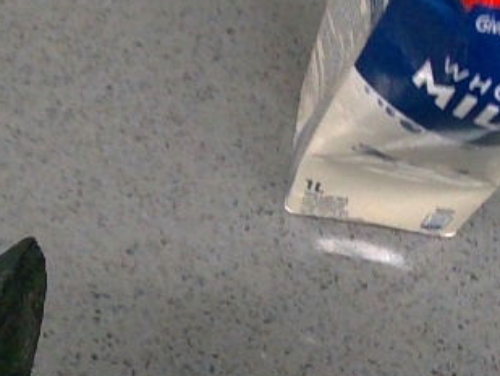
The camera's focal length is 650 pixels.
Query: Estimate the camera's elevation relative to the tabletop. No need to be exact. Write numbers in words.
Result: ten inches
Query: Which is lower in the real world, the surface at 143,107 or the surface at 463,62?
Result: the surface at 143,107
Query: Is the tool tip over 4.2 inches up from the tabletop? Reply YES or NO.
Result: YES
